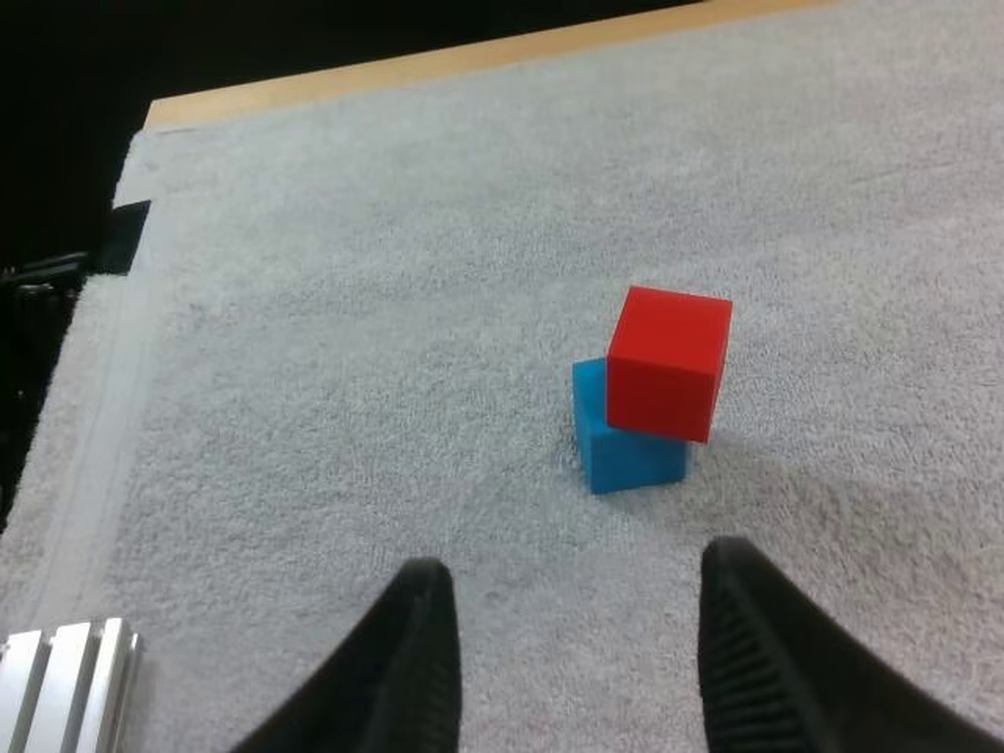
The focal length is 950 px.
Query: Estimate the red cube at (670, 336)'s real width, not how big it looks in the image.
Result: Best guess: 3.8 centimeters.
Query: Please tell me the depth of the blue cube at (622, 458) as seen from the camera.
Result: The camera is 36.0 centimeters from the blue cube at (622, 458).
